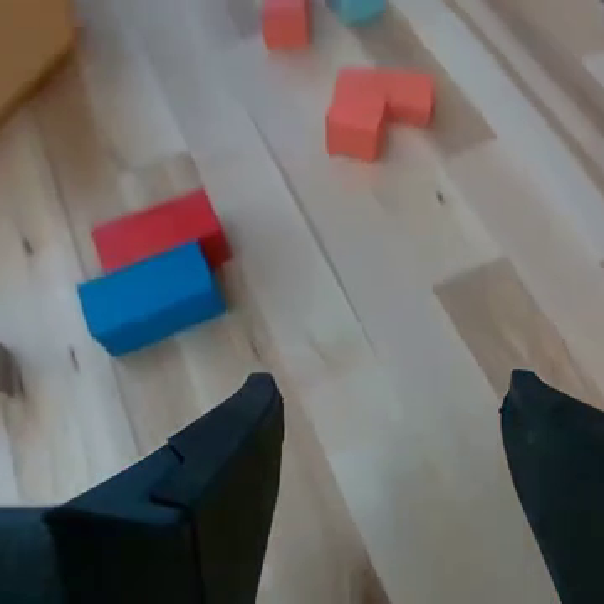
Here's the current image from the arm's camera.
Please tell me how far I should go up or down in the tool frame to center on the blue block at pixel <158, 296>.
2.5 centimetres down

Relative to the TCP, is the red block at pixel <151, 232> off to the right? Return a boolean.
False

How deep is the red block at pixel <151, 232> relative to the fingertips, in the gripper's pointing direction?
16.7 centimetres

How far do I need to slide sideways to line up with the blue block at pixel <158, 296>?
9.5 centimetres to the left

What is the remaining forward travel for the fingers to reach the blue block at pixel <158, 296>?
14.2 centimetres

